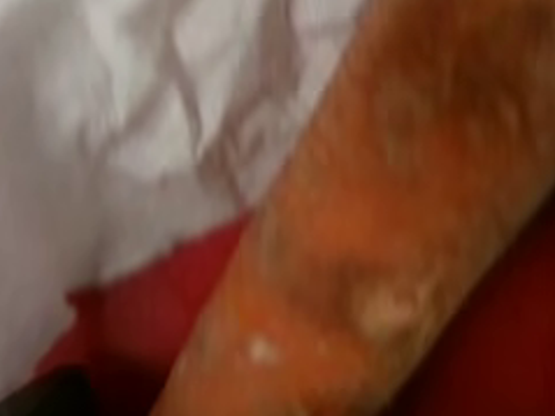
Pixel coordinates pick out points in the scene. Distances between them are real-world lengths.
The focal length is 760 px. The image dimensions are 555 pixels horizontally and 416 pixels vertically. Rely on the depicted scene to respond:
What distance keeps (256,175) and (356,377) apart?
1.12 inches

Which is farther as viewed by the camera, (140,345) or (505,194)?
(140,345)

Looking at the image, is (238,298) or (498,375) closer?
(238,298)

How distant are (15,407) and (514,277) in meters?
0.063

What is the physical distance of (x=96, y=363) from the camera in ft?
0.331

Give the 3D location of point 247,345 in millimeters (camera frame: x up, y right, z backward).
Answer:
(-14, -3, -82)

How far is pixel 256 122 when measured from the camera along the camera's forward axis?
0.310 ft

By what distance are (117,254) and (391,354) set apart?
37 mm

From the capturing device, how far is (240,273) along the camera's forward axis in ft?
0.273

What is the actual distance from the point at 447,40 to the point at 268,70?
2.9 cm

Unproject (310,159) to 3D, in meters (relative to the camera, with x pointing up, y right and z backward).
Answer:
(0.005, 0.003, -0.078)

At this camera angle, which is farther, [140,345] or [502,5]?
[140,345]

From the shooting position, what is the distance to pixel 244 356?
8.2cm

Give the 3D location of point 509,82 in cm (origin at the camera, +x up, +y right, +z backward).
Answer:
(1.2, 2.2, -7.0)

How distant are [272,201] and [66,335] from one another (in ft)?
0.118

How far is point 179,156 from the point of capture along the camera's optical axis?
94mm

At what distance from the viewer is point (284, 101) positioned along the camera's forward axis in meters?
0.094

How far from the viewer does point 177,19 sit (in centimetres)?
9.0

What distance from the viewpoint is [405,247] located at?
0.076 metres

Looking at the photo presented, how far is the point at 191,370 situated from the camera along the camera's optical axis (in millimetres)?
87
